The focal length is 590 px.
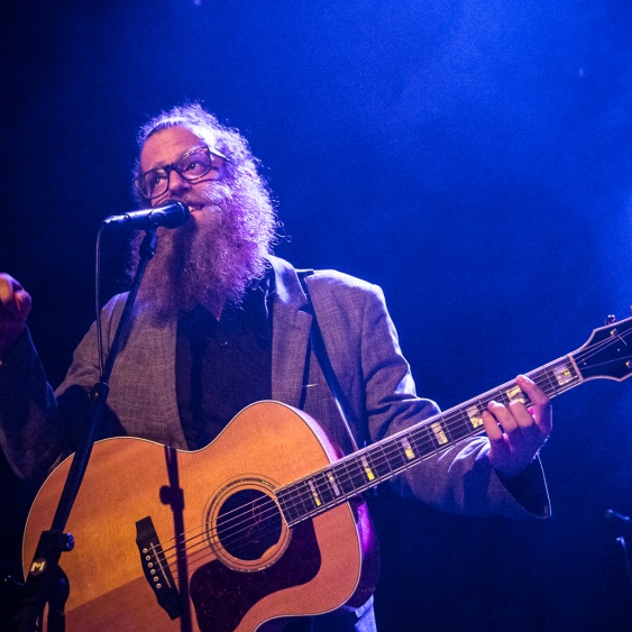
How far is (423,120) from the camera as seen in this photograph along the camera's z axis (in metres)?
4.29

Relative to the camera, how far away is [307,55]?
14.4ft

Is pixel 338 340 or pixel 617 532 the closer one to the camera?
pixel 338 340

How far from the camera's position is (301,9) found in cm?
439

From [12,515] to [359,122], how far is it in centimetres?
359

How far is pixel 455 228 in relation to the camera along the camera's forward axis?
4167 millimetres

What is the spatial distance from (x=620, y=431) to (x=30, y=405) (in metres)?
3.59

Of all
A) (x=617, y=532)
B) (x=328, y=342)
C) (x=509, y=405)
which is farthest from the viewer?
(x=617, y=532)

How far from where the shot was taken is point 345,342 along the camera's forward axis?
2.75 m

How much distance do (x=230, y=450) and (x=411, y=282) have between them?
89.2 inches

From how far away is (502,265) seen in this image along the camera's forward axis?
410 centimetres

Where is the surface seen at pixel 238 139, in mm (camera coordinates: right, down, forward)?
(-497, -1144, 3898)

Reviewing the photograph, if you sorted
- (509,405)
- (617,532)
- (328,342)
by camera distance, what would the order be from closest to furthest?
(509,405) → (328,342) → (617,532)

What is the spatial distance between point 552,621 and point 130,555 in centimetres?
292

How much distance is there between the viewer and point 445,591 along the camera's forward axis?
3.80m

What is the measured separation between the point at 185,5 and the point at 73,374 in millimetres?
2914

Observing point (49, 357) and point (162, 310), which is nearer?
point (162, 310)

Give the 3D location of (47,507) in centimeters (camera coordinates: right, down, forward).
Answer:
(-104, 75, 238)

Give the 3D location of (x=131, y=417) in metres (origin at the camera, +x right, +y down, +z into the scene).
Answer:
(-0.83, 0.46, 2.74)

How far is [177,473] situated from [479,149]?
3.11 metres

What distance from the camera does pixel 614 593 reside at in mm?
3869

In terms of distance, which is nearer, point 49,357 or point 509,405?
point 509,405

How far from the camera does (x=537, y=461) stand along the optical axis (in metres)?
2.23
